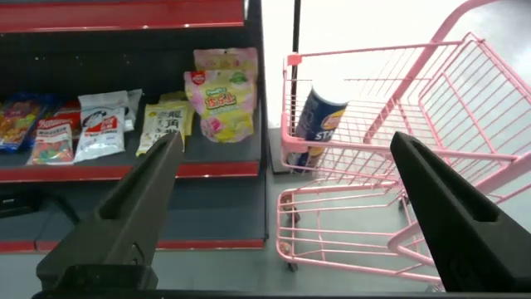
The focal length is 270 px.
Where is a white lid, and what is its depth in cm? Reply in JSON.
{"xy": [330, 88], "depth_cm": 42.5}
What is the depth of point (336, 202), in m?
1.214
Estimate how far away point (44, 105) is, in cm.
85.1
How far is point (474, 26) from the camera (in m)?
2.314
